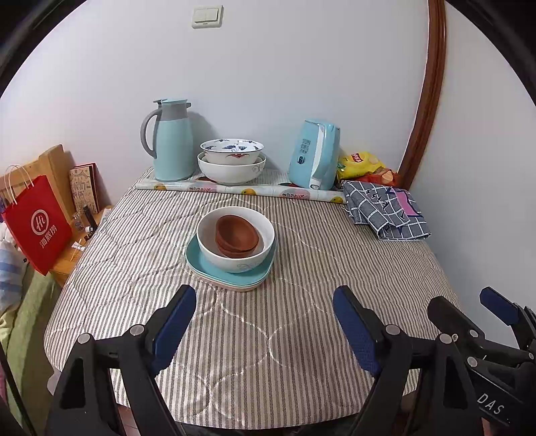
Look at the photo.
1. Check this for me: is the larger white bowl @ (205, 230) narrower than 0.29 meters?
Yes
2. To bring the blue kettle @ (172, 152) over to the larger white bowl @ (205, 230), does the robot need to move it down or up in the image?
down
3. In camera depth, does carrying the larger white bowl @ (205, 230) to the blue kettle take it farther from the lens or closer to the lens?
farther
